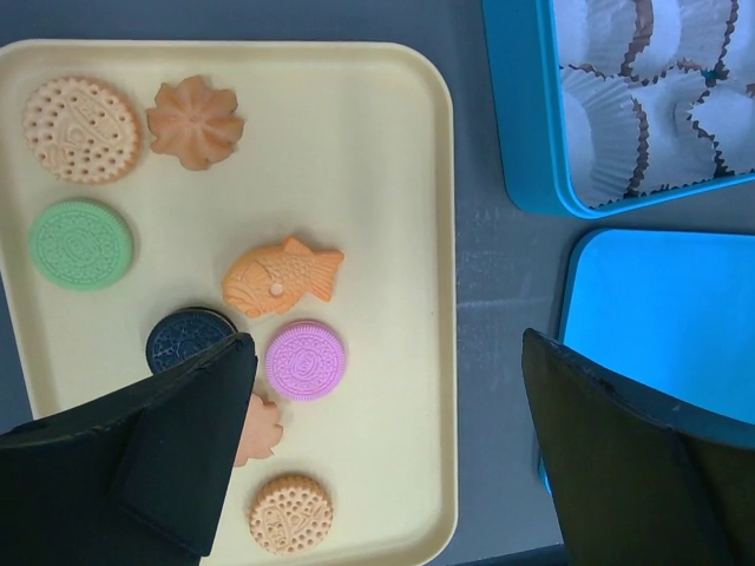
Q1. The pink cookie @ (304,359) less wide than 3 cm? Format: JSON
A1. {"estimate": false}

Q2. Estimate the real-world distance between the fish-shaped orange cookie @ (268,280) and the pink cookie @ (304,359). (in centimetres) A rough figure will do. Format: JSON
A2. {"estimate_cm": 5}

